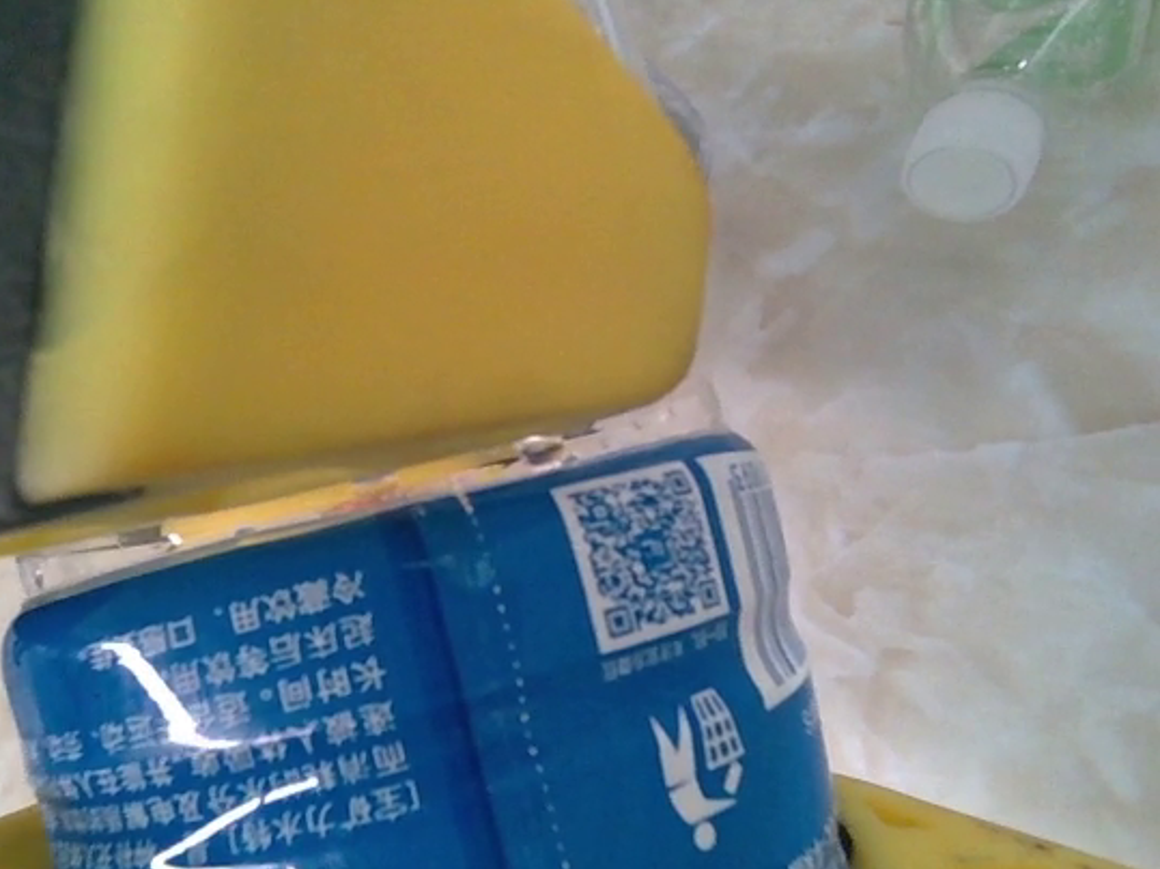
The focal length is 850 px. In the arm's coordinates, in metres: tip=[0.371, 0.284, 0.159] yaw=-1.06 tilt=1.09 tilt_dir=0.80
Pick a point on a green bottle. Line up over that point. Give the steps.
Green bottle: at (1012, 44)
Going straight down, the gripper lands at: (481, 823)
Gap right in the picture ≈ 0.127 m
Gap up in the picture ≈ 0.250 m
Picture right, in the arm's axes = (cos(yaw), sin(yaw)) = (cos(-1.06), sin(-1.06)) = (0.489, -0.872)
Picture up, in the arm's axes = (-sin(yaw), cos(yaw)) = (0.872, 0.489)
Move = gap right · picture right + gap up · picture up = 0.127 · (0.489, -0.872) + 0.250 · (0.872, 0.489) = (0.280, 0.012) m
Goal = tip + move = (0.371, 0.284) + (0.280, 0.012) = (0.651, 0.296) m
Length of the move = √(0.280² + 0.012²) = 0.280 m
Lined up already (within 0.02 m)? 0.280 ≥ 0.02, so no
